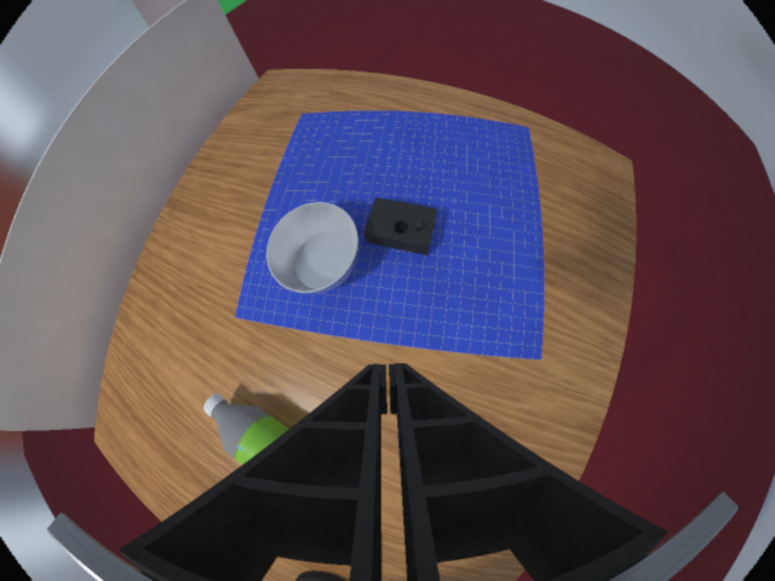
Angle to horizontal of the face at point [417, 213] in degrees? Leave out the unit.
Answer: 0
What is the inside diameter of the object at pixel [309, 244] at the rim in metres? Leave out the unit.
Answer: 0.101
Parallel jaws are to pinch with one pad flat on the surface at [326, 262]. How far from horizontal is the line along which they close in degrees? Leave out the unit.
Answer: 90
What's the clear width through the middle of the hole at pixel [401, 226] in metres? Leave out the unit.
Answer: 0.017
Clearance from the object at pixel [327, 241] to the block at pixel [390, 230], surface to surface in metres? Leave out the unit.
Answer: 0.010
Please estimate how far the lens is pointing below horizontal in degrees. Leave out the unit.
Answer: 75
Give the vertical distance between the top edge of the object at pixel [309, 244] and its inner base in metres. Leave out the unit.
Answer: 0.049
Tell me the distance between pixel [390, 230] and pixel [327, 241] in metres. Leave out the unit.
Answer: 0.084
